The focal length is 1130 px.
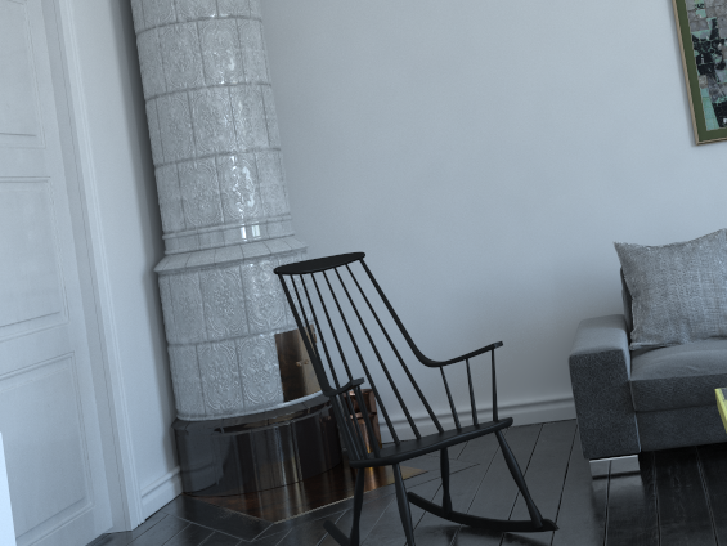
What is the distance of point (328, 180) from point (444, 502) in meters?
2.08

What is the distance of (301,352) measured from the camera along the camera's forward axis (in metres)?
5.36

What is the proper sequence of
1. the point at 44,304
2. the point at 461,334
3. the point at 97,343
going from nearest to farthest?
1. the point at 44,304
2. the point at 97,343
3. the point at 461,334

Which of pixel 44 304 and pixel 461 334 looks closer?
pixel 44 304

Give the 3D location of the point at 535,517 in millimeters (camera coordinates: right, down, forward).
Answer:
(570, 796, 3814)

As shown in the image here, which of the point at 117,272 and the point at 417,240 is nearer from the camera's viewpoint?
the point at 117,272

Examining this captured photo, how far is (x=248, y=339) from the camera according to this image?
206 inches

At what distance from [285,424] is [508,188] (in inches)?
60.4

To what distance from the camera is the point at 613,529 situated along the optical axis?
377 cm

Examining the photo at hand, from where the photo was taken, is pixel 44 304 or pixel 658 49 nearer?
pixel 44 304

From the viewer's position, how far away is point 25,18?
186 inches

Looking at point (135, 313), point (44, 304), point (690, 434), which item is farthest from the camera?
point (135, 313)

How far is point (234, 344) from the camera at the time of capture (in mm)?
5222

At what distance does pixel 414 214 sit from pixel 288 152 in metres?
0.72

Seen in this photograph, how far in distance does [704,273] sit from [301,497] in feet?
6.38

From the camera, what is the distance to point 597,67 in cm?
538

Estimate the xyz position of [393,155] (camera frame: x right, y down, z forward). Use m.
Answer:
(0.15, -0.59, 5.66)

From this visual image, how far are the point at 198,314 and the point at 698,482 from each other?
2.32 meters

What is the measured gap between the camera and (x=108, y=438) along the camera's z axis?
4955 millimetres

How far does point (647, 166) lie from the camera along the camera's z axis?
17.6ft

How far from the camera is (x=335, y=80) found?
569 cm

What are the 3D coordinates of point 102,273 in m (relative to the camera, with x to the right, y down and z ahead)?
(-1.09, -0.01, 4.95)

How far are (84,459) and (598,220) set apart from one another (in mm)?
2538
